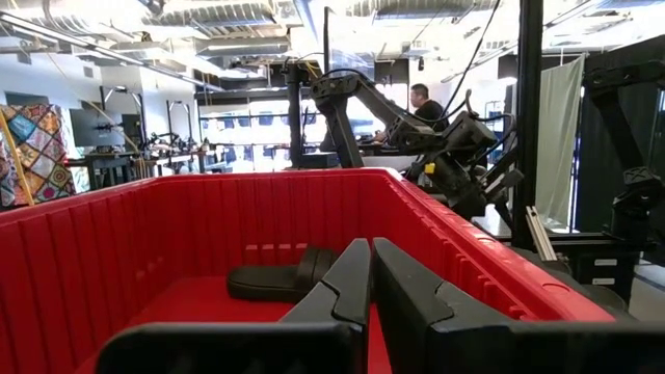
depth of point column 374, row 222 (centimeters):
57.6
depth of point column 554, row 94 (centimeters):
345.7
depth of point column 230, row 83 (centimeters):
561.0
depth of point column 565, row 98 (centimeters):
343.6
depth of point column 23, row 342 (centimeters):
31.7
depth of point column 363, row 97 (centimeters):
69.8
